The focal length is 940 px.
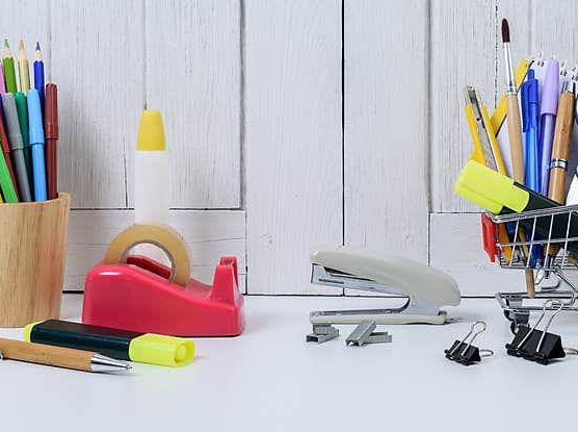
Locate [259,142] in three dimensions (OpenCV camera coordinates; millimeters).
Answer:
(-31, -77, 987)

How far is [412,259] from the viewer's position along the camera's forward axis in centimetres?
94

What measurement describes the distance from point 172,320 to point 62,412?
21cm

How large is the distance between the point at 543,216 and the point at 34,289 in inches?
18.4

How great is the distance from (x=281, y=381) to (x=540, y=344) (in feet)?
0.69

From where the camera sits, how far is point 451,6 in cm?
96

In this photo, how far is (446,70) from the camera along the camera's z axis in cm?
97

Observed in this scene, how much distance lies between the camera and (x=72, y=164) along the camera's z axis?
3.30 feet

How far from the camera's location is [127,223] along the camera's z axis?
3.30 ft

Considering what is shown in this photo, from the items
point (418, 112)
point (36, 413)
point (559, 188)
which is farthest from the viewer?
point (418, 112)

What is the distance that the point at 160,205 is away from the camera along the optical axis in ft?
2.98

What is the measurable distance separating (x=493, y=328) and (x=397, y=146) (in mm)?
221

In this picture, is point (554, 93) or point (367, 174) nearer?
point (554, 93)

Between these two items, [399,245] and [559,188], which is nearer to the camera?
[559,188]

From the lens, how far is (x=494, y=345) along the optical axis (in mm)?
804

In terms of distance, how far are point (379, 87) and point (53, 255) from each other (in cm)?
36

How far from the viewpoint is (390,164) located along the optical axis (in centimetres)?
98

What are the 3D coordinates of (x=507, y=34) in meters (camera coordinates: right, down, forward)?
(0.20, -0.17, 0.87)

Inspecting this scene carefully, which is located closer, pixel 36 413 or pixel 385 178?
pixel 36 413

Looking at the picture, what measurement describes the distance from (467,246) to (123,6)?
1.43 ft

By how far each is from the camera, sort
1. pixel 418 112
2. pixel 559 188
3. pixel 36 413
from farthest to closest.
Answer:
pixel 418 112 → pixel 559 188 → pixel 36 413

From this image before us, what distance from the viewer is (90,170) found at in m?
1.01

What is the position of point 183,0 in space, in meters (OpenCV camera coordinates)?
(-0.11, -0.22, 0.98)
